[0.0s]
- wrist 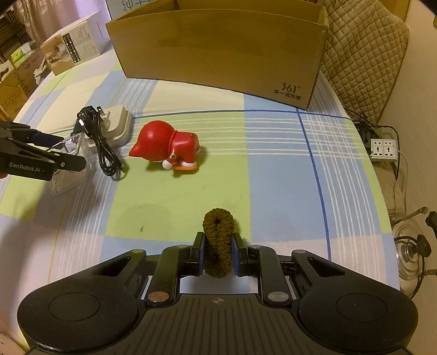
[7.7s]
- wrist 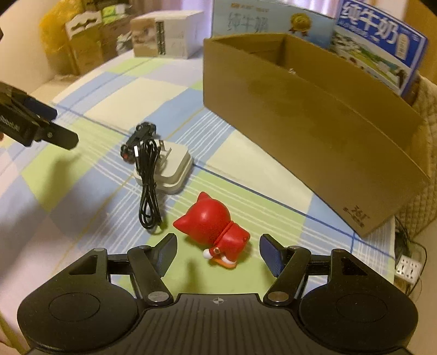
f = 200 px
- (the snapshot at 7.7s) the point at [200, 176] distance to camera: 26 centimetres.
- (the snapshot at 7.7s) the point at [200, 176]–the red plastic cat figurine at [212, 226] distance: 9 centimetres.
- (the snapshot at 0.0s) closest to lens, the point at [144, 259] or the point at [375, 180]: The point at [144, 259].
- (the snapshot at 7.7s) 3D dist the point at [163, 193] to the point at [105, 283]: 18 centimetres.
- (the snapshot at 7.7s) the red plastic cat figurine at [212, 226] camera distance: 18 centimetres.
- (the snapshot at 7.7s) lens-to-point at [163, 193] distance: 24 centimetres.
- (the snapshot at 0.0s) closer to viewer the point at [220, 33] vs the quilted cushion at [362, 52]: The point at [220, 33].
